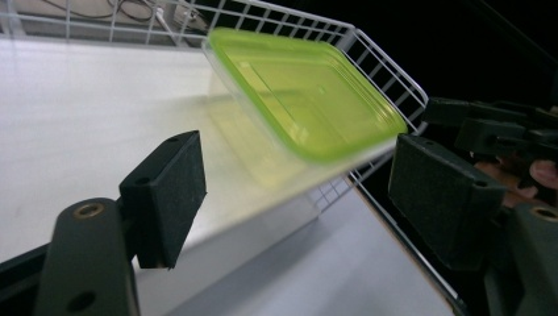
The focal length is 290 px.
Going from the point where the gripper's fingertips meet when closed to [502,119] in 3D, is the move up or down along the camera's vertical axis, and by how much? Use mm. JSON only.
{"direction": "up", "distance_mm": 30}

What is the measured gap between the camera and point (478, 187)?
0.236 feet

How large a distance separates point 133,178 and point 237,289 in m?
0.307

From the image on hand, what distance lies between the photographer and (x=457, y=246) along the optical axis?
0.079 metres

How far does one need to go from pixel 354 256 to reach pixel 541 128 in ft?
1.066

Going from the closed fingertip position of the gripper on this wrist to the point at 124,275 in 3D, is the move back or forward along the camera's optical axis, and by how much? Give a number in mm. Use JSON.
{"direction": "back", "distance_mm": 58}

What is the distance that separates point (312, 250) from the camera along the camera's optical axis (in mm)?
436

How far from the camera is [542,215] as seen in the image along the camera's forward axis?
0.068 meters

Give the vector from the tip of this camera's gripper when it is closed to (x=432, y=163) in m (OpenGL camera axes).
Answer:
(0.043, -0.006, 0.020)

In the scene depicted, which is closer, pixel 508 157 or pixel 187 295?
pixel 508 157

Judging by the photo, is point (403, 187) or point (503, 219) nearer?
point (503, 219)

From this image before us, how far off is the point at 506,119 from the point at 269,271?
1.016 feet

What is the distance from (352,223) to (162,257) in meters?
0.485

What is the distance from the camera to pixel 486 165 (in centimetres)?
26.2

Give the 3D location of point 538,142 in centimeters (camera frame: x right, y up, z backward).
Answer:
(19.1, 1.1, -20.9)

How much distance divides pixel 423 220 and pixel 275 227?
0.341 meters

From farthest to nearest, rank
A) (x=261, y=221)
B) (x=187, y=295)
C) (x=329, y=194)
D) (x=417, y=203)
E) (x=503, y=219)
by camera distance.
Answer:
(x=329, y=194) > (x=261, y=221) > (x=187, y=295) > (x=417, y=203) > (x=503, y=219)

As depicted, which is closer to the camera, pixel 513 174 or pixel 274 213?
pixel 513 174

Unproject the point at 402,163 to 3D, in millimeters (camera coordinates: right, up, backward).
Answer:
(45, -2, -104)

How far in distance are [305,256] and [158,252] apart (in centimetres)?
37.3

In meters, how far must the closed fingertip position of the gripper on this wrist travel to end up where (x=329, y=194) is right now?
0.448

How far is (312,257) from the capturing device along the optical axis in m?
0.428

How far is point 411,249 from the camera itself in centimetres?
57.5

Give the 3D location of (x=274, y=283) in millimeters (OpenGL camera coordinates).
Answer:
(-6, -163, -371)

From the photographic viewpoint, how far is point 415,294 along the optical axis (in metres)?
0.497

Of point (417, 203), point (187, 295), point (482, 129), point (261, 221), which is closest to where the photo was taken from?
point (417, 203)

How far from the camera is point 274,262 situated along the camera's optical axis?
38.9 cm
